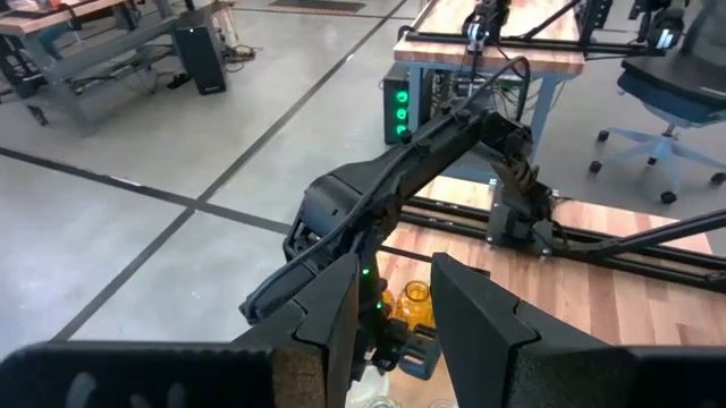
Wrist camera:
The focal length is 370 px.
Q1. Find the depth of the point at (383, 166). Report lengths in millimeters.
A1. It's 334 mm away.

Q2. Tell me: the point at (478, 290) or the point at (205, 64), which is nearer the camera?
A2. The point at (478, 290), I think.

Q3. What distance separates the point at (449, 342) from the camera, in millimeters?
A3. It's 88 mm away.

Q4. I want to know how far the point at (477, 316) is from the camera. Report lengths in millimeters.
A4. Its depth is about 73 mm.

Q5. Could you estimate how much farther the point at (575, 112) is from the camera than the point at (689, 24), in millimeters?
A5. Around 655 mm deeper.

Q6. Tell me the distance between the point at (205, 64) and the point at (449, 342). Report lengths in millimeters.
A6. Approximately 3741 mm.

Q7. Please determine how far apart the point at (478, 290) and the point at (477, 316) are. Report lengths in millimeters.
A7. Just about 8 mm.

